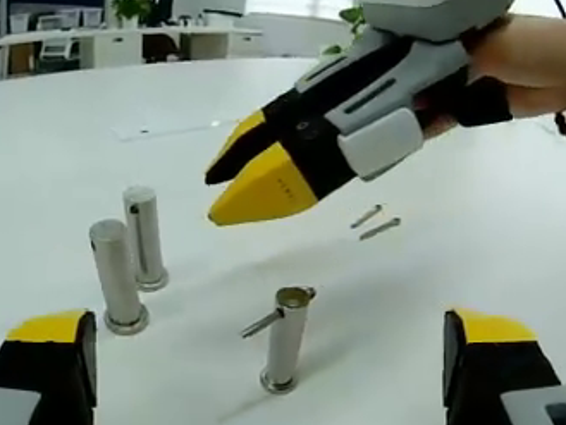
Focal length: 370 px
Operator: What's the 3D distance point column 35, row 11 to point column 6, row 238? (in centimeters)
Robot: 511.1 cm
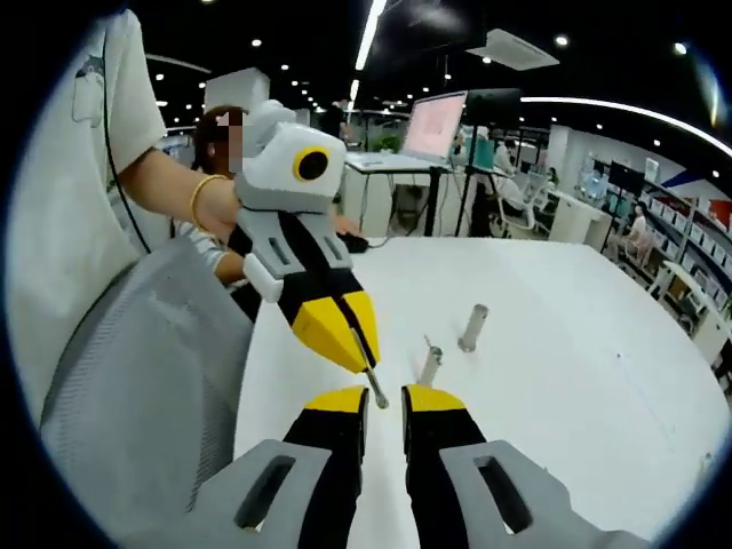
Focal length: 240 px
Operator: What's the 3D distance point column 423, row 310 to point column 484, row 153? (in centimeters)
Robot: 173.3 cm
